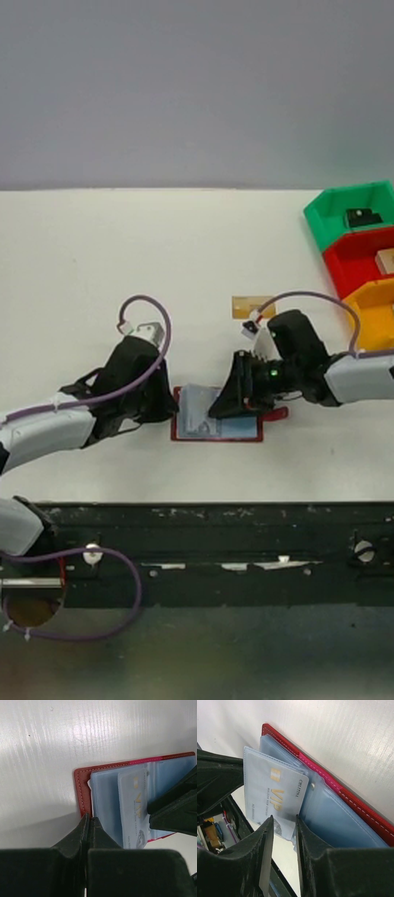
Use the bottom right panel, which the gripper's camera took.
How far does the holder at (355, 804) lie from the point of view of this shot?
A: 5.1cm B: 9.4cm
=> B
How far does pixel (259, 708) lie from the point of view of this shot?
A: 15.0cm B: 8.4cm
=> A
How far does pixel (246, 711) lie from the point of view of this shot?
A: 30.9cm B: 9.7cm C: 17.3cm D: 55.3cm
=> C
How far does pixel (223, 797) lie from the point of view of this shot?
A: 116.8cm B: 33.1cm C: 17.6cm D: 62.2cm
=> C
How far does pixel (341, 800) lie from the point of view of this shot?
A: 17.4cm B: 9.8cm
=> B
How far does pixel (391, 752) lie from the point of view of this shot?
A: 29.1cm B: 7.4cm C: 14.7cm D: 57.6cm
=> B
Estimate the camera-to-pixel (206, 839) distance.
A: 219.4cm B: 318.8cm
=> A
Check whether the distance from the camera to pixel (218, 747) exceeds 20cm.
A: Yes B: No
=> A
